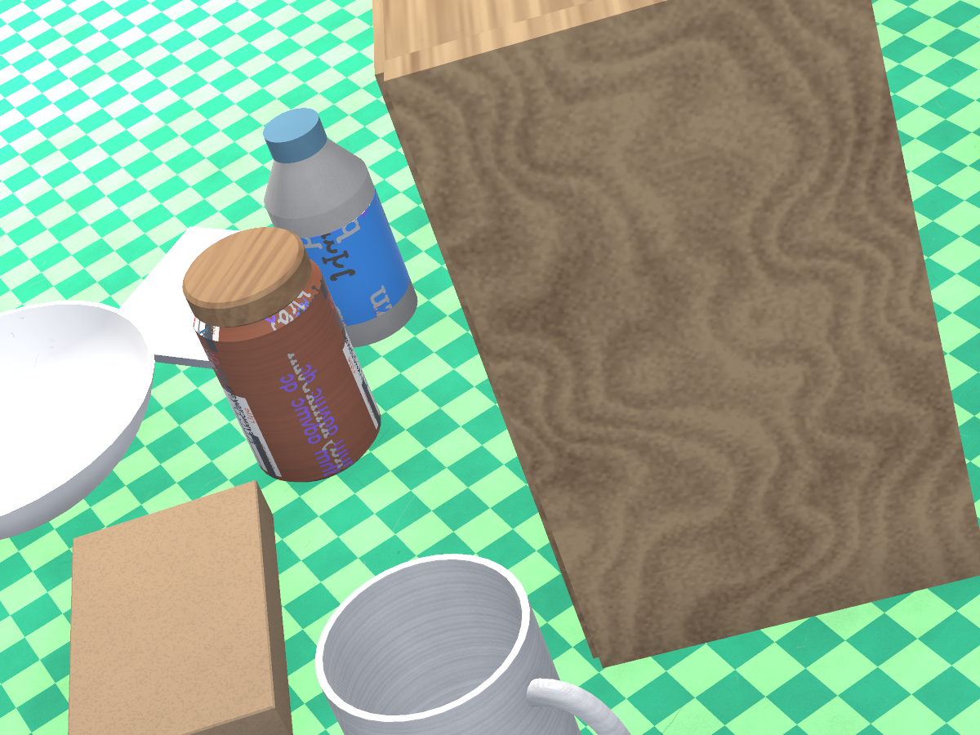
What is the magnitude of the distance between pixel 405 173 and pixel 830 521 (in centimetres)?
47.0

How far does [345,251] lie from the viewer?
3.656 ft

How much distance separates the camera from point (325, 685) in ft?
2.625

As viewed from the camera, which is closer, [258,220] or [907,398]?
[907,398]

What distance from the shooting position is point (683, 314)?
0.810 metres

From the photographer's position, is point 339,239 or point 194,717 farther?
point 339,239

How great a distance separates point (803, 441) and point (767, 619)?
0.318ft

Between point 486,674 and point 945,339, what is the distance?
11.63 inches

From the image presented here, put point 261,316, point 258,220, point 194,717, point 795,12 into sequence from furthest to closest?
1. point 258,220
2. point 261,316
3. point 194,717
4. point 795,12

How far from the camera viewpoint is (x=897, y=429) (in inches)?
33.50

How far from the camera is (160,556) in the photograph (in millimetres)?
1024

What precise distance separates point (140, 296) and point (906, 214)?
572mm

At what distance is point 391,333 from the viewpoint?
1151 mm

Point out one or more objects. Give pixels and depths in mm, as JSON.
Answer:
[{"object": "bottle", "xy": [338, 225], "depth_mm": 1105}]

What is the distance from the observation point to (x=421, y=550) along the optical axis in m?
1.013

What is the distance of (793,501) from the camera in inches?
34.29

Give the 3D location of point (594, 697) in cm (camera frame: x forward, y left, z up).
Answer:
(78.6, -3.8, -12.0)

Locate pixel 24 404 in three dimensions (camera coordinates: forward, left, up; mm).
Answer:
(1186, 255, -20)
